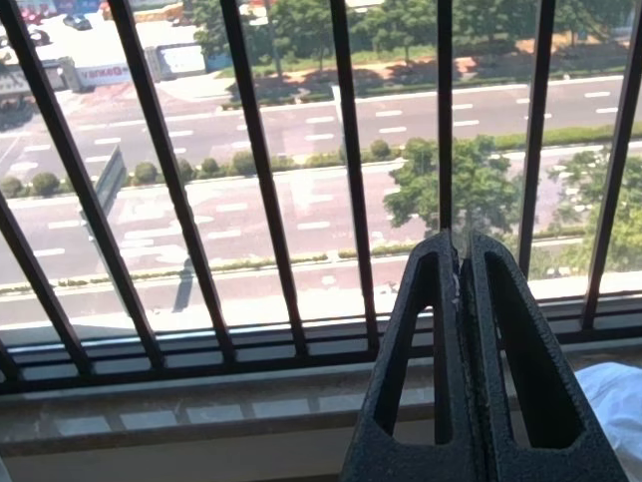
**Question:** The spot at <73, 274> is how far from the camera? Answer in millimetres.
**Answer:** 1097 millimetres.

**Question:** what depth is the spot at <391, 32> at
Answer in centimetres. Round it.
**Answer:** 80 centimetres.

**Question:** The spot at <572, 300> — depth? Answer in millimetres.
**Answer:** 1100 millimetres.

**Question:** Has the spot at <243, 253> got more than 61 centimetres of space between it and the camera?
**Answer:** Yes.

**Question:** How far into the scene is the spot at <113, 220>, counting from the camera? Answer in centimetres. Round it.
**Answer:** 101 centimetres.

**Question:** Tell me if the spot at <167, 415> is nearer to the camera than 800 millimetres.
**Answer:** No.

